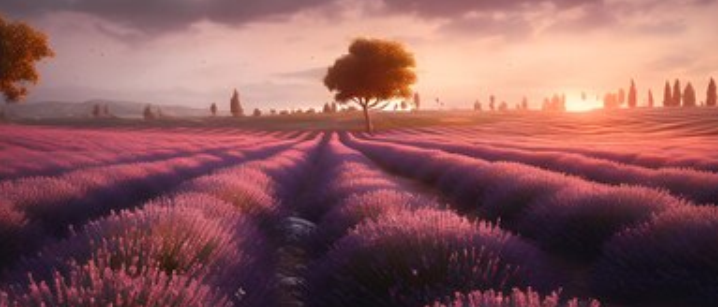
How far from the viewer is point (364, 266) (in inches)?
146

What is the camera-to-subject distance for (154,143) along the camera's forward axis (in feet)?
91.1

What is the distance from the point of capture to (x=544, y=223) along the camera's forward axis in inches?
238

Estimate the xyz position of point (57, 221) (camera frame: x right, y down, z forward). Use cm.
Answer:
(-371, 84, 646)

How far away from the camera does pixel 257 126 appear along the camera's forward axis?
75.6 m

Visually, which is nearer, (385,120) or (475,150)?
(475,150)

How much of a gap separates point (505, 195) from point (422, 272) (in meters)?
4.87

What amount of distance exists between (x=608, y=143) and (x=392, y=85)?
2990 cm

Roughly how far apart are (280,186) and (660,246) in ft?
26.7

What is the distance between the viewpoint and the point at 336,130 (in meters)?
65.9

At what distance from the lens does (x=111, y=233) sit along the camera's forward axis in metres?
3.73

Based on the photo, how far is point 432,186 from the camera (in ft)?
45.0

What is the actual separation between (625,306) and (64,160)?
50.2ft

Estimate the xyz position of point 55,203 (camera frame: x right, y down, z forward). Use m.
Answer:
(-3.83, 0.63, 6.65)

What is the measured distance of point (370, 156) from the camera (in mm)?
24644

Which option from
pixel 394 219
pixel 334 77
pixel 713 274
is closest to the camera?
pixel 713 274

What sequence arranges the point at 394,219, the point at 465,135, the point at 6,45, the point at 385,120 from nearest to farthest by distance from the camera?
the point at 394,219
the point at 6,45
the point at 465,135
the point at 385,120

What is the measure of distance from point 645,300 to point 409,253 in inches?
67.1

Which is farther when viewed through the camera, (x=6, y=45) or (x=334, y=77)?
(x=334, y=77)

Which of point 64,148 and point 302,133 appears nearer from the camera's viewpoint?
point 64,148

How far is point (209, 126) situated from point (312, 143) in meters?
37.5

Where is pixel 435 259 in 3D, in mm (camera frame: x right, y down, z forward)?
(513, 713, 3597)

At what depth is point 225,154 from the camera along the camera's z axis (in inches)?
782
